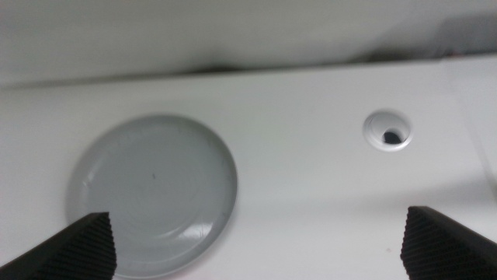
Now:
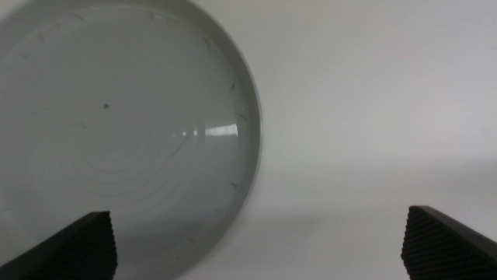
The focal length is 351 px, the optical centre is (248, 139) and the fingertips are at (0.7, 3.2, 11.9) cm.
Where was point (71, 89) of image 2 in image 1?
[134, 168]
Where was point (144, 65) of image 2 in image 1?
[174, 155]
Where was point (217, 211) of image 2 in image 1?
[214, 230]
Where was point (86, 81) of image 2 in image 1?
[142, 164]
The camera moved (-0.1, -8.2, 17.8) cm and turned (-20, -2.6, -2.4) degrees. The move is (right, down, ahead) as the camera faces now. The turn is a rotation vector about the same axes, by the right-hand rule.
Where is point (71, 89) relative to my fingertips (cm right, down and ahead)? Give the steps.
In image 1: (134, 168)
Lens distortion: small
Corrected for the turn = (134, 168) rotated by (20, 2.6, 2.4) degrees = (149, 39)
Disparity in x = 149 − 71 = 78 px
Pixels from centre = 149 − 248 = -99 px
Depth = (focal length × move right − pixels from centre × move ahead) ÷ disparity = (351 × (-0.1) − (-99) × 17.8) ÷ 78 = (-35.1 − (-1762.2)) ÷ 78 = 1727.1 ÷ 78 = 22.1 cm
Right of the camera = (x − centre x) × depth ÷ focal length = (71 − 248) × 22.1 ÷ 351 = -11.1 cm
Down from the camera = (y − centre y) × depth ÷ focal length = (89 − 139) × 22.1 ÷ 351 = -3.1 cm
Offset = (right, down, depth) − fingertips = (-11.1, -3.1, 22.1) − (0.7, 3.2, 11.9) = (-11.8, -6.3, 10.2) cm
Between the fingers? no
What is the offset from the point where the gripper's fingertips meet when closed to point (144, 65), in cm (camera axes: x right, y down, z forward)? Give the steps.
In image 1: (174, 155)
Lens distortion: small
Corrected for the turn = (174, 155) rotated by (20, 2.6, 2.4) degrees = (190, 27)
Disparity in x = 190 − 144 = 46 px
Pixels from centre = 190 − 248 = -58 px
Depth = (focal length × move right − pixels from centre × move ahead) ÷ disparity = (351 × (-0.1) − (-58) × 17.8) ÷ 46 = (-35.1 − (-1032.4)) ÷ 46 = 997.3 ÷ 46 = 21.7 cm
Right of the camera = (x − centre x) × depth ÷ focal length = (144 − 248) × 21.7 ÷ 351 = -6.4 cm
Down from the camera = (y − centre y) × depth ÷ focal length = (65 − 139) × 21.7 ÷ 351 = -4.6 cm
Offset = (right, down, depth) − fingertips = (-6.4, -4.6, 21.7) − (0.7, 3.2, 11.9) = (-7.1, -7.8, 9.8) cm
Between the fingers? no
